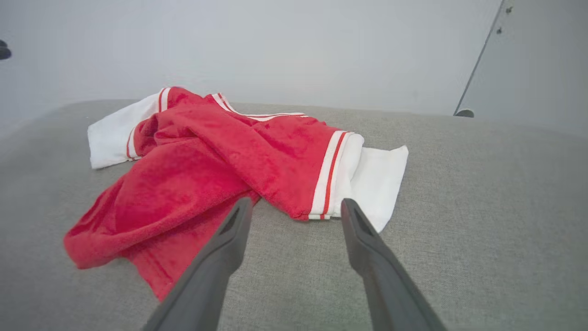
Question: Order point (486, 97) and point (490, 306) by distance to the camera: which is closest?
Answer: Point (490, 306)

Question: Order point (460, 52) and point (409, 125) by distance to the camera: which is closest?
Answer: Point (409, 125)

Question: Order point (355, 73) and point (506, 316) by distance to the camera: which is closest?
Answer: Point (506, 316)

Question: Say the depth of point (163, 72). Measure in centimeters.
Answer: Around 63.7 centimeters

